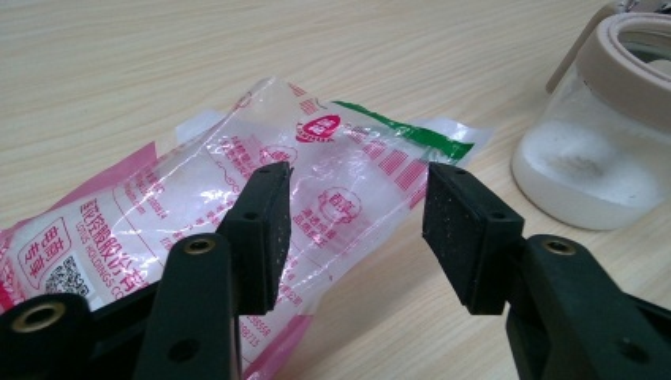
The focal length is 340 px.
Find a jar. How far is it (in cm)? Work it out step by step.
Location: (591, 159)
Opposite edges: (591, 35), (591, 228)
Span in pixels = 228 − 35 = 193 px
Real span ≈ 10.6 cm
Distance from the camera = focal length × real span / span in pixels = 340 × 10.6 / 193 = 18.7 cm
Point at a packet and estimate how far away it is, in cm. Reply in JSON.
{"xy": [337, 189], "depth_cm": 16.5}
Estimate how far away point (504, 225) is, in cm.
7.5
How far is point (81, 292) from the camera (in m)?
0.126
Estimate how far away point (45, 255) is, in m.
0.140
